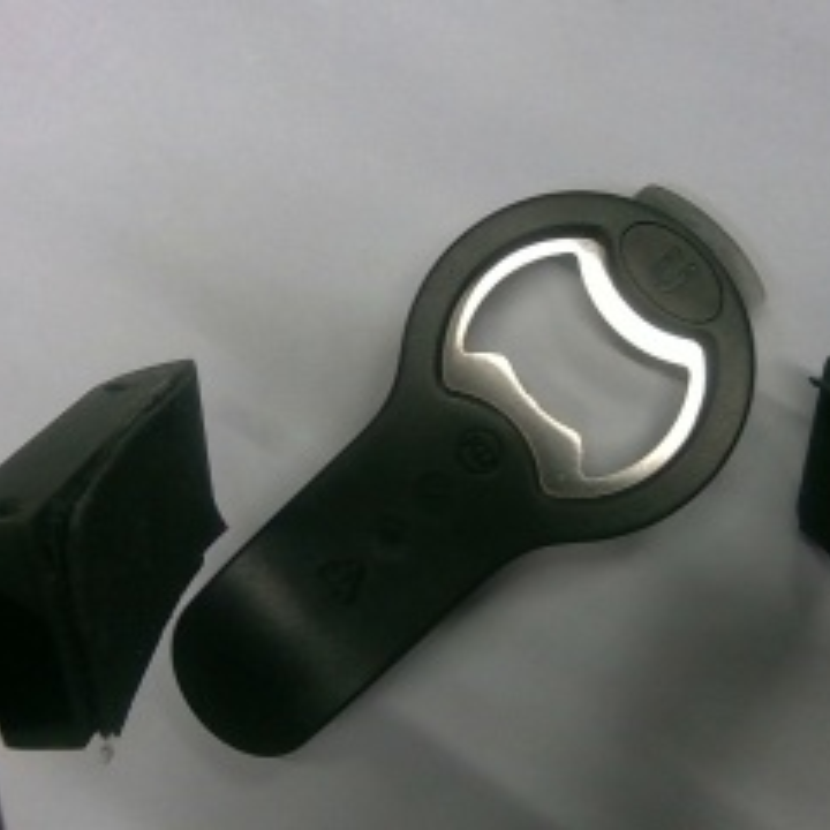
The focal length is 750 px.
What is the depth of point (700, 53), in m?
0.103
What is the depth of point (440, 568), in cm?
9.9
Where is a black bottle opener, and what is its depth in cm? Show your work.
Position in the image: (454, 489)
Endpoints: (185, 612), (744, 261)
Apparent size = √((744 - 185)² + (612 - 261)²) = 660 px
Physical size ≈ 9.1 cm
Depth = focal length · physical size / apparent size = 750 · 9.1 / 660 = 10.3 cm
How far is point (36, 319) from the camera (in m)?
0.122
